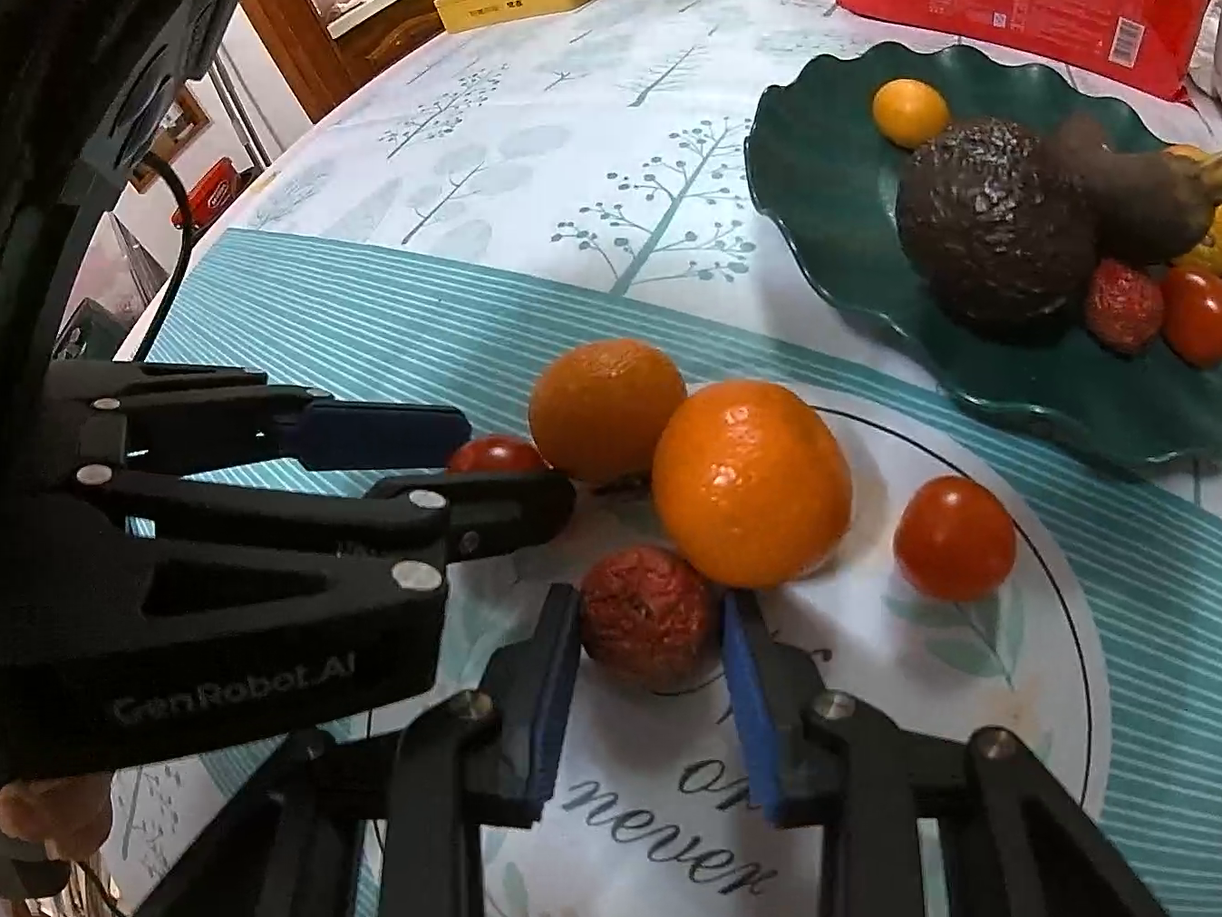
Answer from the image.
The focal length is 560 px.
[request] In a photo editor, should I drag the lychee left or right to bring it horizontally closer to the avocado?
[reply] Right
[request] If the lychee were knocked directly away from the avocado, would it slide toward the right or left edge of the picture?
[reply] Left
